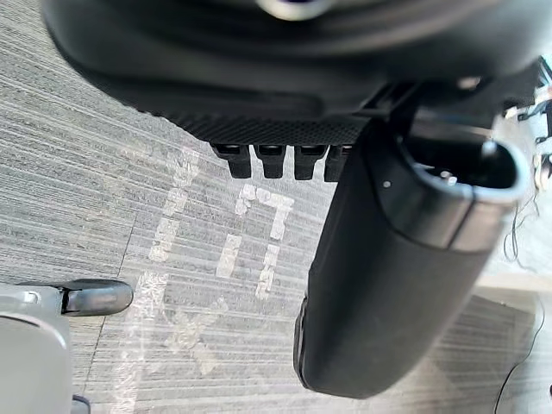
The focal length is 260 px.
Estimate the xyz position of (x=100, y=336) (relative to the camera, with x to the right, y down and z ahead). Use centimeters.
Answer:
(-36.1, 22.5, 49.5)

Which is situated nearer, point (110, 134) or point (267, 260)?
point (110, 134)

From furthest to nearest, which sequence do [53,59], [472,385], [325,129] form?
[472,385]
[53,59]
[325,129]

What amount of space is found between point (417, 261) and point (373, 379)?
0.04 meters

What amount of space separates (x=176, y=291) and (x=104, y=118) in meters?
0.39

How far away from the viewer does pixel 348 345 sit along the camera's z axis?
6.5cm

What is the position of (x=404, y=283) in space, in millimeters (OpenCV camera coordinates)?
(23, 13, 52)

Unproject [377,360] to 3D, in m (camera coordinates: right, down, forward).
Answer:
(0.023, 0.036, 0.066)

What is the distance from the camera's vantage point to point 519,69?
0.04 metres

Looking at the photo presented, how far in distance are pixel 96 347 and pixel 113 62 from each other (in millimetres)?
620

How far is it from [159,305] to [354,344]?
0.60 meters

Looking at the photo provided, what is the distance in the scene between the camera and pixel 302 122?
6.9 cm

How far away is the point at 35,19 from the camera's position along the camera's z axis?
1.516 feet

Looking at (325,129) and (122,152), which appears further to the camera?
(122,152)

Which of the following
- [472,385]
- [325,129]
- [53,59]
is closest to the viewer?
[325,129]

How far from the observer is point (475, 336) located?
3.869 ft

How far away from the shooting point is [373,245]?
51 millimetres

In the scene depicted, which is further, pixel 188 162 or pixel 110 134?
pixel 188 162

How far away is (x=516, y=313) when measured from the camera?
4.525 feet

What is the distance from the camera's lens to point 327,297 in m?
0.06

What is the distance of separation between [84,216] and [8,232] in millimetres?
110

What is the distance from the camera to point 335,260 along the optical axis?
6.0cm

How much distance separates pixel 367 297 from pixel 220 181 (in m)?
0.62
